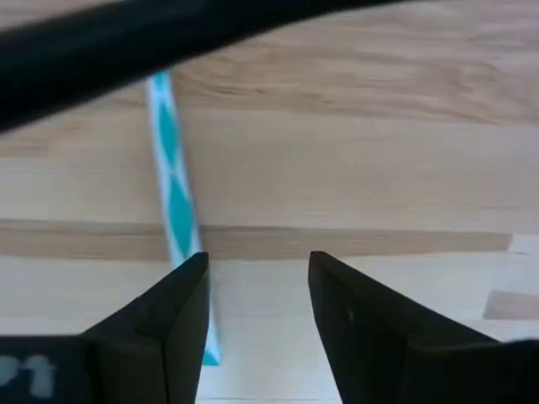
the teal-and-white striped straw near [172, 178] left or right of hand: left
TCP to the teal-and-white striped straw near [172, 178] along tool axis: 1.3 inches
